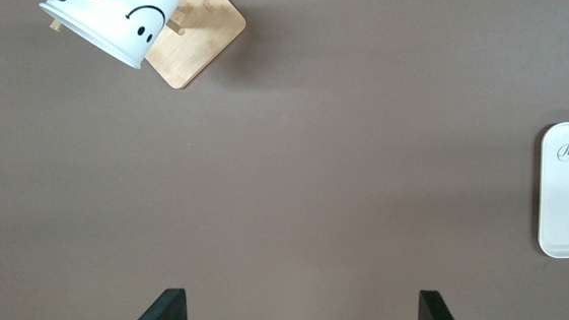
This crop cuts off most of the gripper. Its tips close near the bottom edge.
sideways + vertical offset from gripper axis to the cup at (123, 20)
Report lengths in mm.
It's 174 mm left and 172 mm up.
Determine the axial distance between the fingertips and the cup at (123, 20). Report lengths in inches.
8 in.
